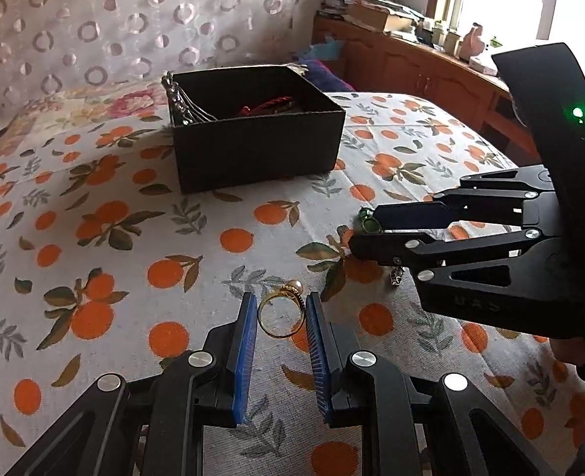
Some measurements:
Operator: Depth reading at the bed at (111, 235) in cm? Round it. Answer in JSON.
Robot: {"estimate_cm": 18}
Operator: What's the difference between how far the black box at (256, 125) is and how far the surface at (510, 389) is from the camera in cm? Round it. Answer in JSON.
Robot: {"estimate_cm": 6}
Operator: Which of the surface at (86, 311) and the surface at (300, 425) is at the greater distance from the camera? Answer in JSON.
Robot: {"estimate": "surface at (86, 311)"}
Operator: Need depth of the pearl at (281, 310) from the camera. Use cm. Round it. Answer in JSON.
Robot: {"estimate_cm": 16}
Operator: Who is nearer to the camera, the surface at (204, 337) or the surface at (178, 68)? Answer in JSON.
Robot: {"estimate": "surface at (204, 337)"}
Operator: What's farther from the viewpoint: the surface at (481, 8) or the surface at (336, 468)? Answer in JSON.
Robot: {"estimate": "surface at (481, 8)"}
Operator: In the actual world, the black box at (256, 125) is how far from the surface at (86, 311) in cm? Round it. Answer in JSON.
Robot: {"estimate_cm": 16}
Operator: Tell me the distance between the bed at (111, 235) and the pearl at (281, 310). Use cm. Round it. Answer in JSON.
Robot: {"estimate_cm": 12}
